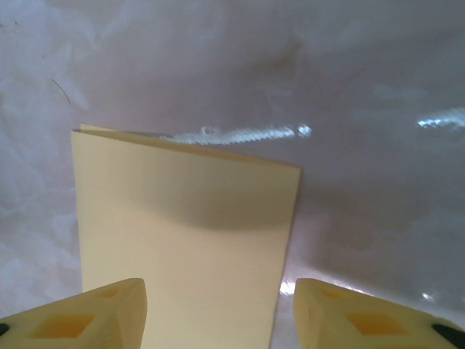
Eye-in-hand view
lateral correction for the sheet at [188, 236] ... 0.012 meters to the left
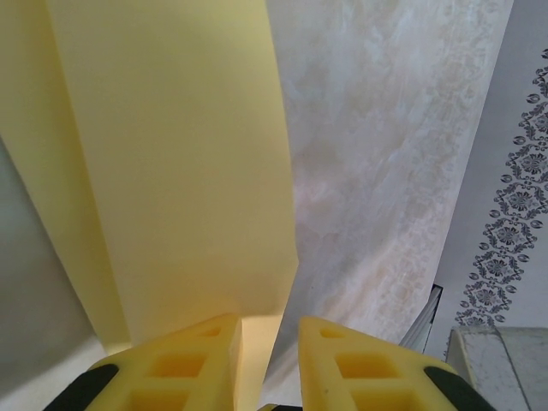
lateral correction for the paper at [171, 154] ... 0.027 meters to the left
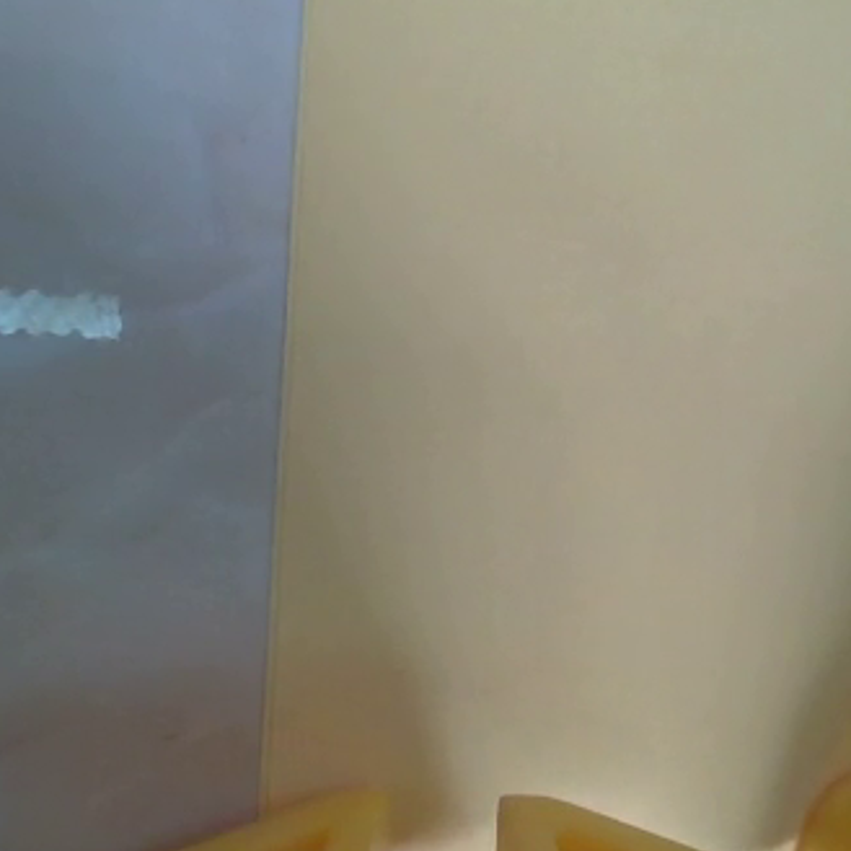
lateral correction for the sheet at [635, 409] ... 0.021 meters to the right
